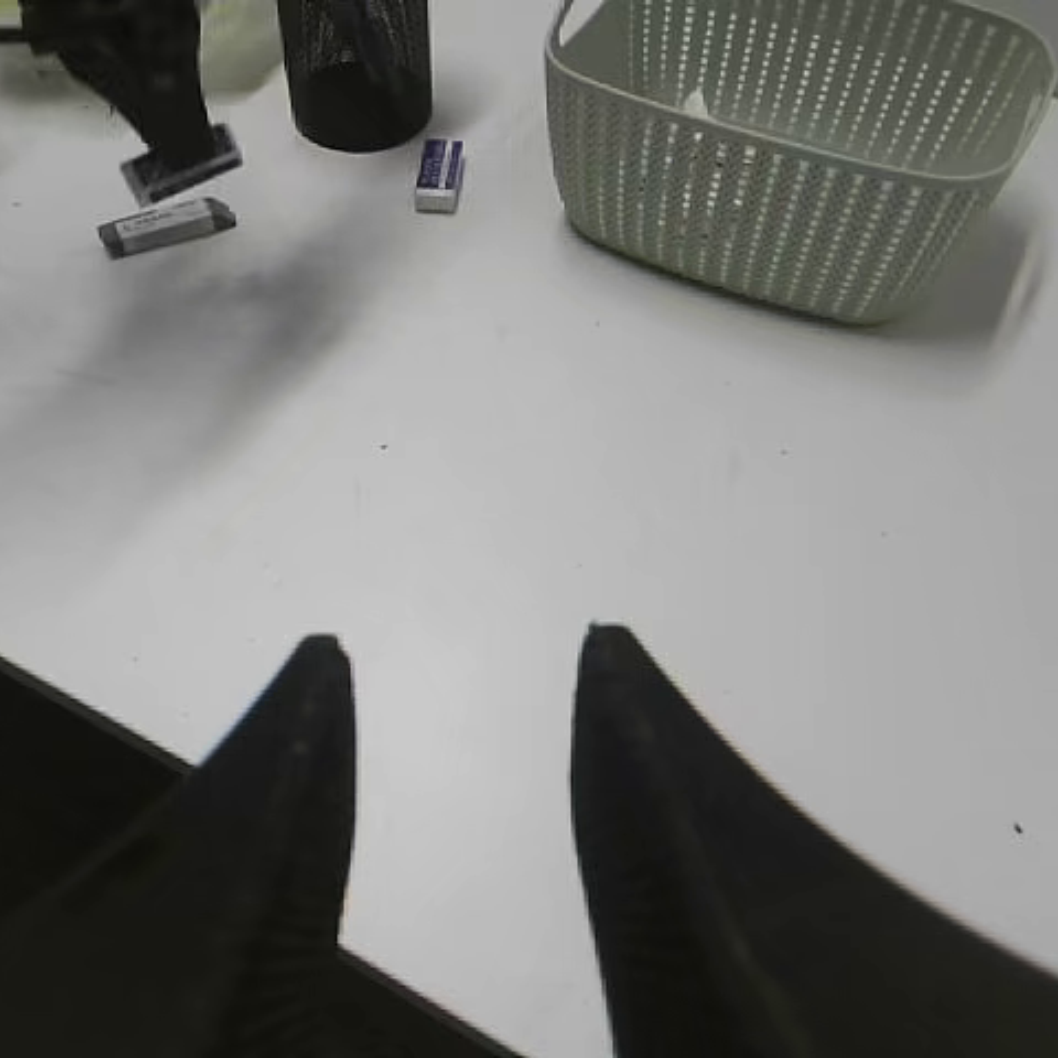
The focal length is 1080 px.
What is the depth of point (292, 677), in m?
0.10
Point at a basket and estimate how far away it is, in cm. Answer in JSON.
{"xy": [781, 153], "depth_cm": 41.9}
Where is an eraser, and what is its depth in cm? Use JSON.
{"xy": [444, 155], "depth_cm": 55.0}
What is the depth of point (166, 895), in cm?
7.1
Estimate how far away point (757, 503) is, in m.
0.42
